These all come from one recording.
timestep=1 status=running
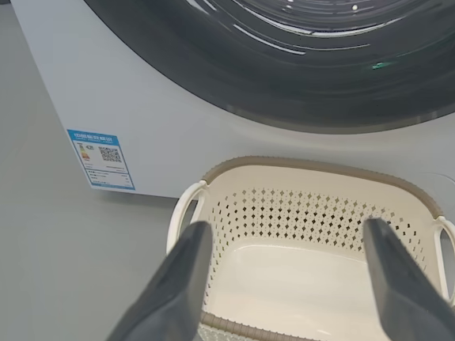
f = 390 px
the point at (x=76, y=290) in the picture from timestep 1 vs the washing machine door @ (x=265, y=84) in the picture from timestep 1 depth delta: 0.132 metres
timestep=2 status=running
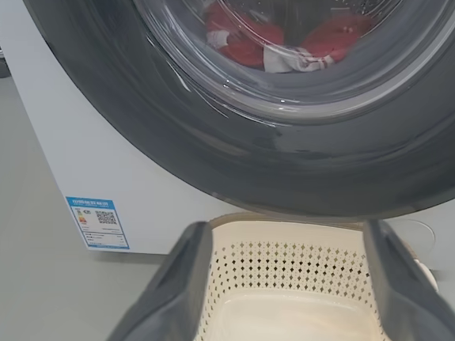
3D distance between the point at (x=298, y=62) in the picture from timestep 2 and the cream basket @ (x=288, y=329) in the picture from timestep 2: 0.352 metres
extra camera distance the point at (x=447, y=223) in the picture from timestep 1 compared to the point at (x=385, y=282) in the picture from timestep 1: 0.302 metres
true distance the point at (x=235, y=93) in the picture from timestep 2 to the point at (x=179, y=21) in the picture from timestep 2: 0.093 metres
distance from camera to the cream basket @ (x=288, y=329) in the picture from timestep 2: 0.519 metres
